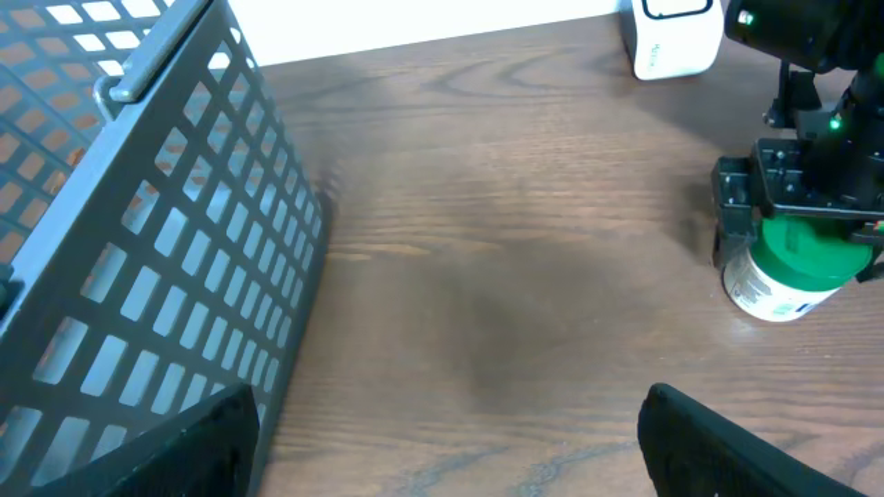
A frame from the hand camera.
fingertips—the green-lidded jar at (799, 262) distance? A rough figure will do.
Roughly 31 cm

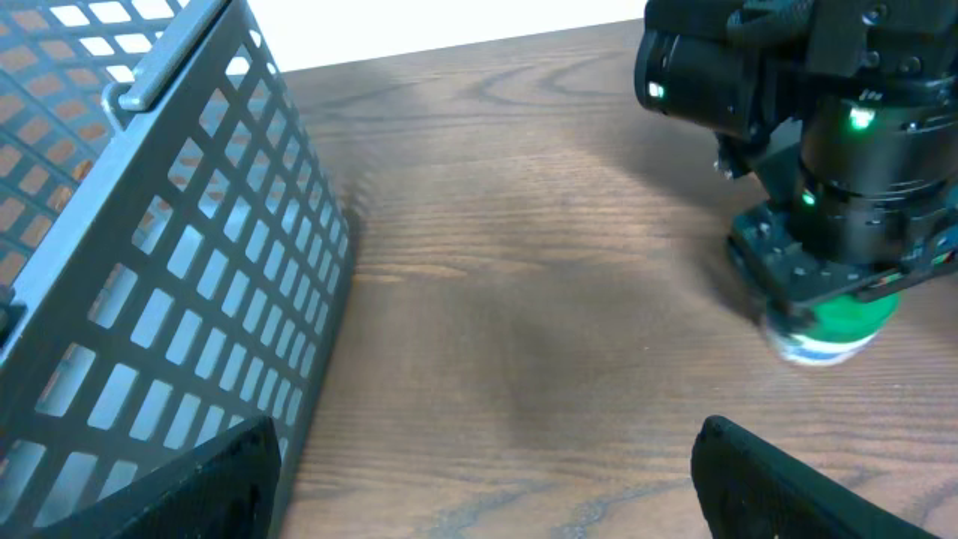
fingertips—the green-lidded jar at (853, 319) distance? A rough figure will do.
Roughly 29 cm

